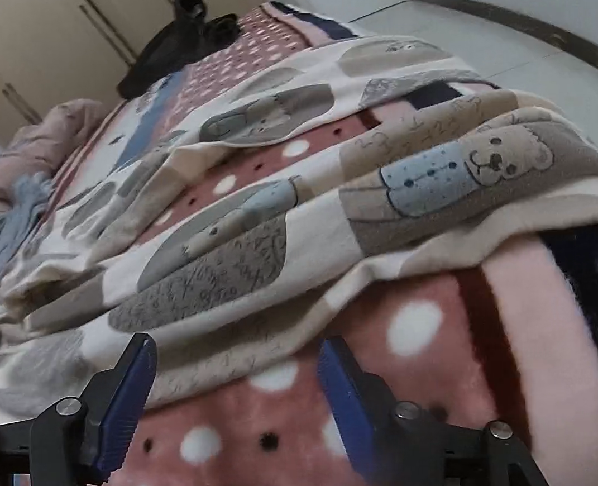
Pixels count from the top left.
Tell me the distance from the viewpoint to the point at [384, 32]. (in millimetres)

Close to 1812 mm.

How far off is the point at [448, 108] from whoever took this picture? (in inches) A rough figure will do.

6 in.

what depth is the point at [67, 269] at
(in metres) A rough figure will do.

Approximately 0.24 m.

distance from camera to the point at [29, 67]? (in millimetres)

Roughly 1469 mm.

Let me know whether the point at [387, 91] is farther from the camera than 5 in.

yes

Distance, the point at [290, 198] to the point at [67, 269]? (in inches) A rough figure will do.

roughly 8 in

